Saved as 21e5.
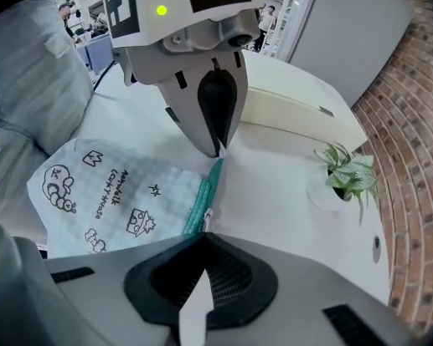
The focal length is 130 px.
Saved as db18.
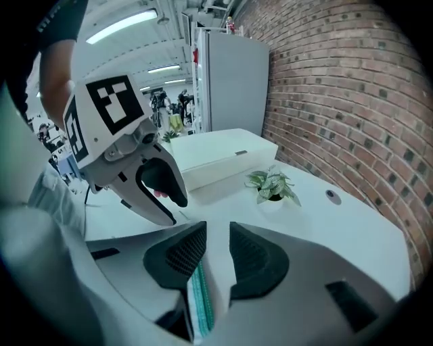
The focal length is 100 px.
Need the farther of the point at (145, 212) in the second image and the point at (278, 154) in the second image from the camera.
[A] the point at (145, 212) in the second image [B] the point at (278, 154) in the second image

B

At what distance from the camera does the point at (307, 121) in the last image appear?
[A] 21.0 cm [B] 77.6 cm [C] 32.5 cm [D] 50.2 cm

D

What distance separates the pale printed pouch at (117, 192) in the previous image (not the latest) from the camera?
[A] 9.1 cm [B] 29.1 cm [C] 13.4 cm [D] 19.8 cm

A

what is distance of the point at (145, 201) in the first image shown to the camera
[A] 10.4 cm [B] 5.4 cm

A

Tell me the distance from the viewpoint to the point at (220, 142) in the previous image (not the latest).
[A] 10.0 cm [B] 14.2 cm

B

